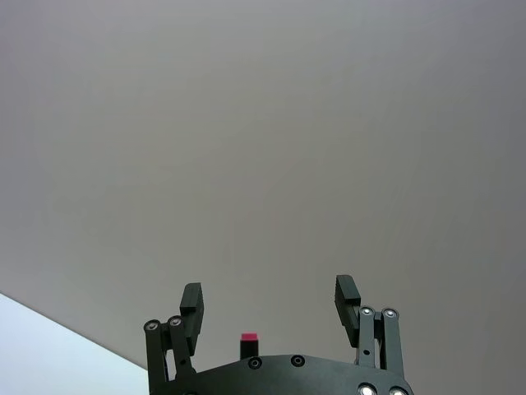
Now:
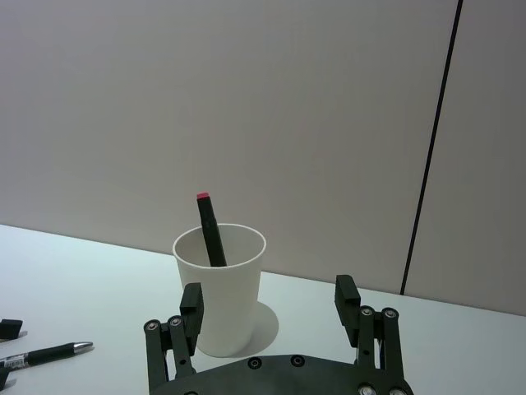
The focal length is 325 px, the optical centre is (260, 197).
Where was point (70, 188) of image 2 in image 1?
[79, 262]
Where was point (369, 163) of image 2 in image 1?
[478, 337]
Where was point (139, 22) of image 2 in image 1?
[218, 106]
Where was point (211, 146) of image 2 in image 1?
[263, 259]
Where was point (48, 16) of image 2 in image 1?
[125, 84]
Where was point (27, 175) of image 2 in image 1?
[38, 235]
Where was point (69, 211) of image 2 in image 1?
[67, 290]
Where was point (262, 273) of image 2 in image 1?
out of view
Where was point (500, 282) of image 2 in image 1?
out of view
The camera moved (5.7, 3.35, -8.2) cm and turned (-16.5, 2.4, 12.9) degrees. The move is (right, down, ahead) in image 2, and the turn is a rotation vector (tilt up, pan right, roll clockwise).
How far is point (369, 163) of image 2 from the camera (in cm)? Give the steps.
In image 1: (478, 337)
Lens distortion: small
Without the rotation = (478, 337) rotated by (16.5, -2.4, -12.9) degrees = (461, 189)
Parallax in x = 461 − 369 = 92 px
Pixels from centre = 461 − 260 = 201 px
Depth = (focal length × move right − pixels from centre × move ahead) / parallax = (325 × 5.7 − 201 × (-8.2)) / 92 = (1852.5 − (-1648.2)) / 92 = 3500.7 / 92 = 38.1 cm
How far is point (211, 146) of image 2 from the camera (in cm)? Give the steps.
In image 1: (263, 259)
Lens distortion: small
Without the rotation = (263, 259) rotated by (16.5, -2.4, -12.9) degrees = (253, 165)
Parallax in x = 253 − 211 = 42 px
Pixels from centre = 253 − 260 = -7 px
Depth = (focal length × move right − pixels from centre × move ahead) / parallax = (325 × 5.7 − (-7) × (-8.2)) / 42 = (1852.5 − 57.4) / 42 = 1795.1 / 42 = 42.7 cm
